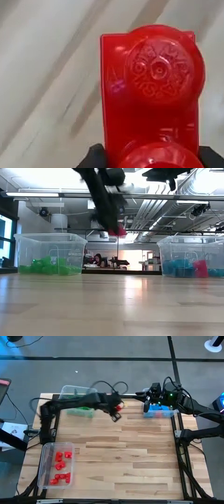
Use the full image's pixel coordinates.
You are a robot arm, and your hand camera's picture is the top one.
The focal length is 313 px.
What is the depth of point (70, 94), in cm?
26.8
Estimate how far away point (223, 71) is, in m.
0.266
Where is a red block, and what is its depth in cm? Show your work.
Pixel: (153, 130)
Endpoints: (104, 134), (197, 132)
Size in pixels = sqrt((197 - 104)^2 + (134 - 132)^2) = 93 px
Real size ≈ 2.8 cm
Depth = focal length * real size / size in pixels = 313 * 2.8 / 93 = 9.4 cm
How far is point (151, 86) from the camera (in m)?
0.087
